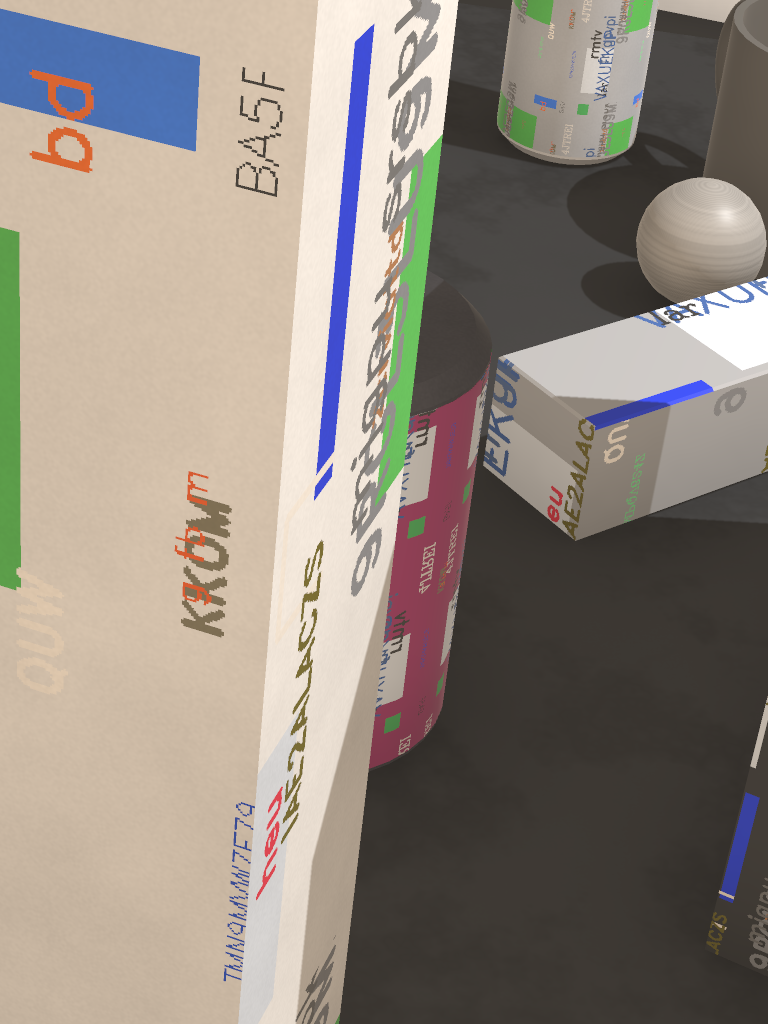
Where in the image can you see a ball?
[700, 239]

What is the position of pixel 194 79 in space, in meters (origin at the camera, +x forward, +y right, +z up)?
(0.263, -0.023, 0.052)

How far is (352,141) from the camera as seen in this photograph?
10.97 inches

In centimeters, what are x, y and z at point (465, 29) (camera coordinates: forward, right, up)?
(91.4, 3.4, 20.2)

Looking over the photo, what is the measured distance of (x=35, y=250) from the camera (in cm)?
28.4

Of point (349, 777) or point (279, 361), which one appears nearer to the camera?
point (279, 361)

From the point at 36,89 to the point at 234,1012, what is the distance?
6.07 inches

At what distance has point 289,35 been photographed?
0.255 metres

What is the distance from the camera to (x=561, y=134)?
2.644ft

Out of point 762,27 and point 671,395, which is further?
point 762,27

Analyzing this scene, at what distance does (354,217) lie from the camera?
0.947 feet

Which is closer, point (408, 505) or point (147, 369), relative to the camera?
point (147, 369)

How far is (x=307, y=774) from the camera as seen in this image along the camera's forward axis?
0.348 m

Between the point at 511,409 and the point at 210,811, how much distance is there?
0.312 metres

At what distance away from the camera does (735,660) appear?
0.579 metres

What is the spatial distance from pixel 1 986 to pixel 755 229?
1.408 ft

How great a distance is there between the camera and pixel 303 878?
0.365 metres

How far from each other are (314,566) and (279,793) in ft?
0.129
